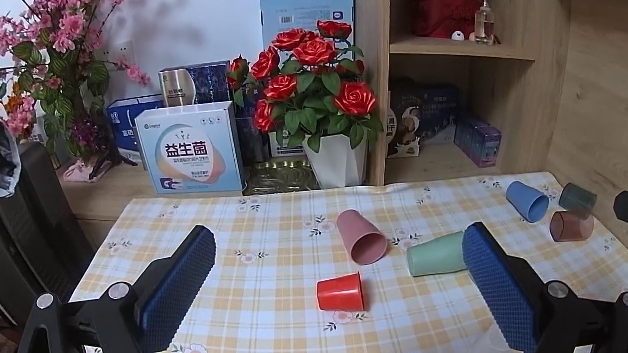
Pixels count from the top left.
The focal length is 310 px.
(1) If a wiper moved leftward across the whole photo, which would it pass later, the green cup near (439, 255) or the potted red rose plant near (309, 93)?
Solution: the potted red rose plant
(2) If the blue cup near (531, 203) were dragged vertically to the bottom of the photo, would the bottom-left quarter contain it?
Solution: no
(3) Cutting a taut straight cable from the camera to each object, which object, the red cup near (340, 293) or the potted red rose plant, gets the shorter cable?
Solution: the red cup
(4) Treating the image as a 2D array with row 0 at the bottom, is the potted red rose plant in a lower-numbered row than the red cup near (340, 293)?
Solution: no
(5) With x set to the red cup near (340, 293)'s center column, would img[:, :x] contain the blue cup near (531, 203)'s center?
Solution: no
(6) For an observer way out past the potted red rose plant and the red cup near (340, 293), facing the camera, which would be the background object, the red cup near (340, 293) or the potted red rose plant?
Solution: the red cup
